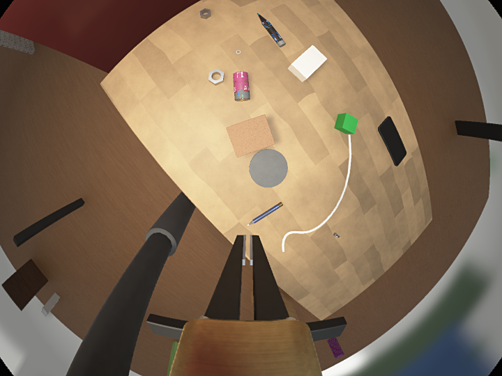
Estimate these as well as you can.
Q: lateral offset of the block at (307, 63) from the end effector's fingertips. 132 mm right
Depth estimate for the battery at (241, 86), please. 350 mm
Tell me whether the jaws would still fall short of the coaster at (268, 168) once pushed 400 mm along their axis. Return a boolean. false
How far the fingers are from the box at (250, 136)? 239 mm
